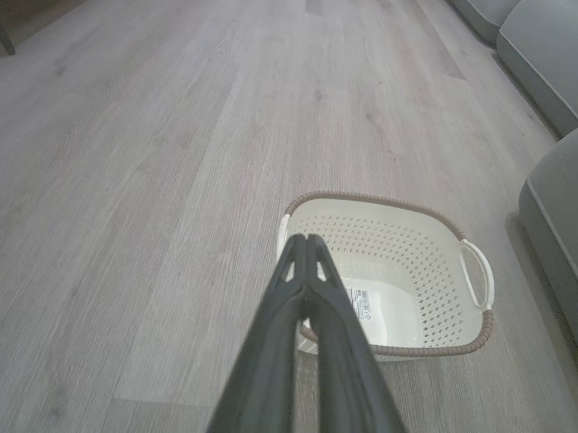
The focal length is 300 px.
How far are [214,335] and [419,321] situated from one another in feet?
1.13

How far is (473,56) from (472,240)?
1.26 metres

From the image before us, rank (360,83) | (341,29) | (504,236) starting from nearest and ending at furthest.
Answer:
1. (504,236)
2. (360,83)
3. (341,29)

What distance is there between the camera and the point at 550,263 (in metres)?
0.56

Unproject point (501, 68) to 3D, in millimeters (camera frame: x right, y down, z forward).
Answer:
(1077, -754, 1361)

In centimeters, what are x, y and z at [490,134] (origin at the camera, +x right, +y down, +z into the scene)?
(70.7, -28.9, 95.9)

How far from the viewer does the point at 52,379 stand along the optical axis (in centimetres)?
41.8

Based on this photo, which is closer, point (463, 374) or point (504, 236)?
point (463, 374)

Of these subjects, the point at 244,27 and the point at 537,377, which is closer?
the point at 537,377

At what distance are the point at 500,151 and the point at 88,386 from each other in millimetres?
1168

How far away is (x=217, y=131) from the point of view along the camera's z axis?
2.469ft

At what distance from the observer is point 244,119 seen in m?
0.80

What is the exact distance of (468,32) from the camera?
1.64 meters

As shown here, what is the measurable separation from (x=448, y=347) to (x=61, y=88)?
1011 millimetres

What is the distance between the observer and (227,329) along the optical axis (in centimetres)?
47.9

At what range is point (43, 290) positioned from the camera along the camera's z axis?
0.49 m

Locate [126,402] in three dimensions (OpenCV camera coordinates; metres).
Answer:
(-0.218, 0.250, 0.411)

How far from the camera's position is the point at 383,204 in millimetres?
478

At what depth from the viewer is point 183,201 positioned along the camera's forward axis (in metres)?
0.61

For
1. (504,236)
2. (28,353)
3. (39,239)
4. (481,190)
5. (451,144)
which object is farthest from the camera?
(451,144)

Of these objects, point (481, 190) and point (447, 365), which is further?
point (481, 190)

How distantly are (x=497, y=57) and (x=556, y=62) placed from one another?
50.3cm

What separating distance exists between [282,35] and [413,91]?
566 millimetres
